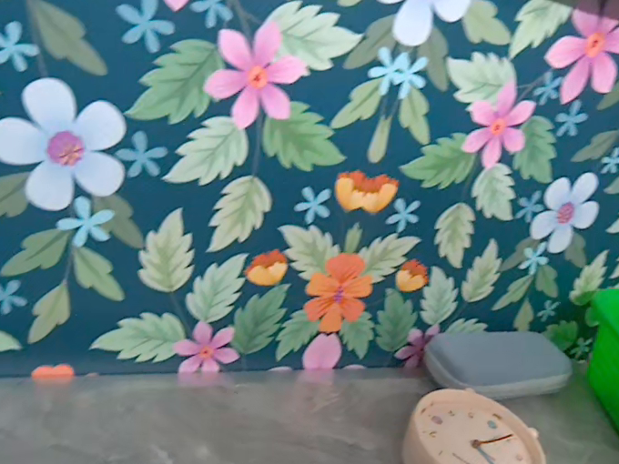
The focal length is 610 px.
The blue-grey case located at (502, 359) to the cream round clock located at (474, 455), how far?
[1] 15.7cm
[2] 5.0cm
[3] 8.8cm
1

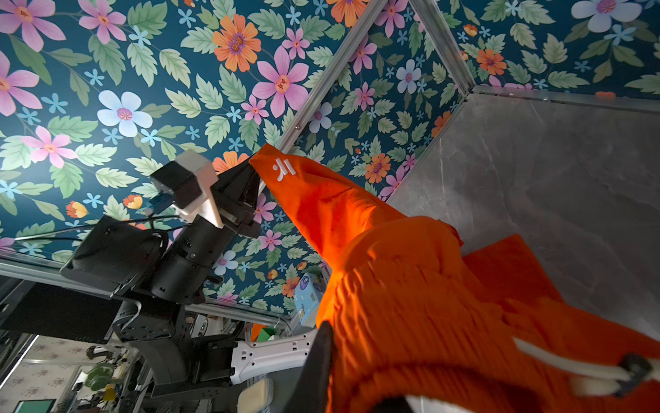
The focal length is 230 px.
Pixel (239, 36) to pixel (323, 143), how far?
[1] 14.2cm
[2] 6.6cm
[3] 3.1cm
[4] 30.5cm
4

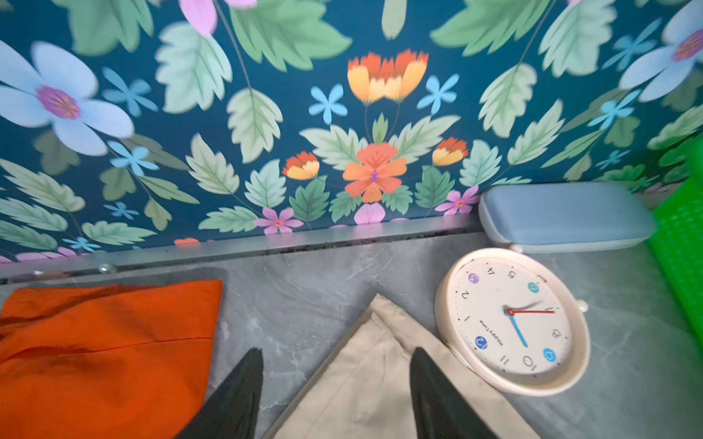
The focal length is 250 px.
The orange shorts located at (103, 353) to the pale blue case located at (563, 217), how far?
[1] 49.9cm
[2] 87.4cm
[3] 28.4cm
1

